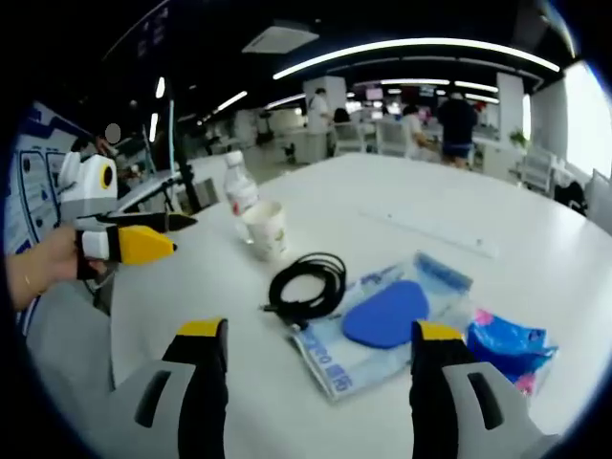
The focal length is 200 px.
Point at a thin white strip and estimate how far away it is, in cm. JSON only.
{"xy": [239, 96], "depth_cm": 440.2}
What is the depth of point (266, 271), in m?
0.312
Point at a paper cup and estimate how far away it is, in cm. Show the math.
Location: (264, 233)
Edges: (251, 236), (285, 223)
Span in pixels = √((285 - 251)² + (236 - 223)²) = 36 px
Physical span ≈ 5.6 cm
Distance = focal length × physical span / span in pixels = 200 × 5.6 / 36 = 31.1 cm
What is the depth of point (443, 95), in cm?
209.1
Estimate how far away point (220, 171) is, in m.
1.816
